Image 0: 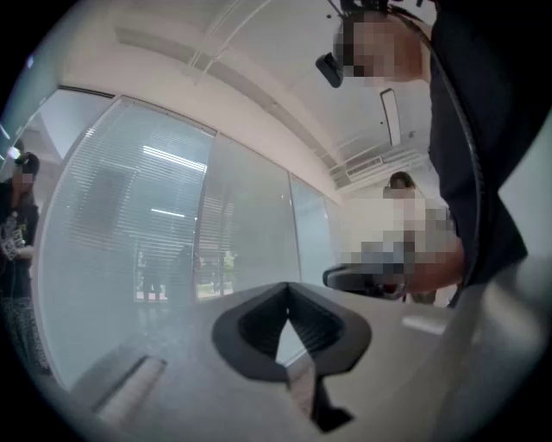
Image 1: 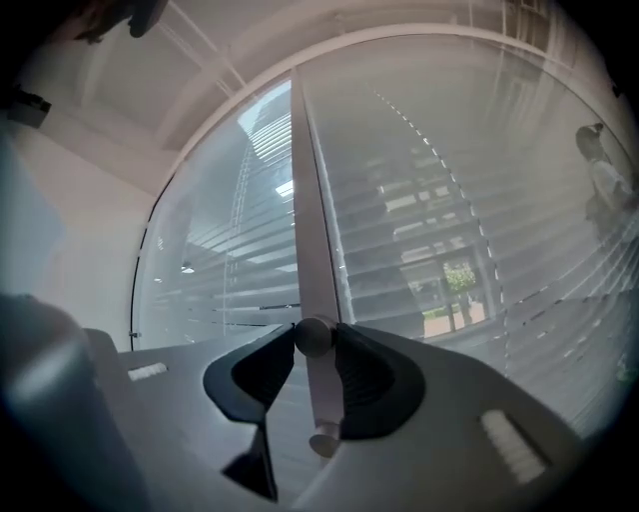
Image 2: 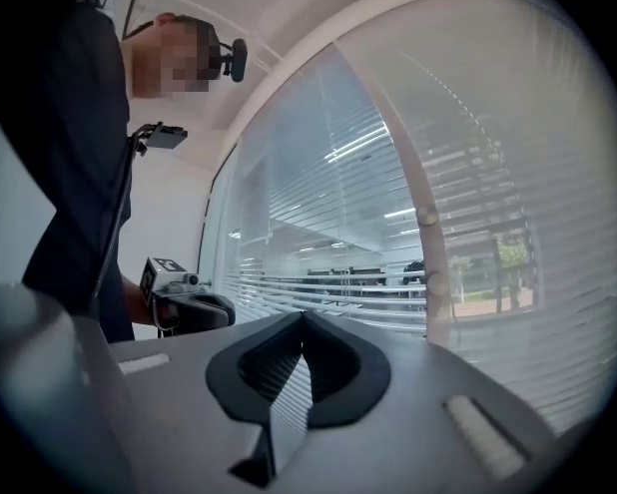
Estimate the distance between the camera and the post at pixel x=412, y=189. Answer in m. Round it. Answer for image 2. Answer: around 0.2 meters
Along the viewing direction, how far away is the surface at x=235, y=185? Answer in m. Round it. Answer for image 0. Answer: around 1.0 meters
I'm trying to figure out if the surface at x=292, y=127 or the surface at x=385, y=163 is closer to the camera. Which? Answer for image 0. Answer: the surface at x=292, y=127
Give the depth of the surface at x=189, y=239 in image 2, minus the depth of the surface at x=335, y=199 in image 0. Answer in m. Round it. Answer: -1.4 meters
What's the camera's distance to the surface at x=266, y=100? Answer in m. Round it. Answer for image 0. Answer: around 1.6 meters
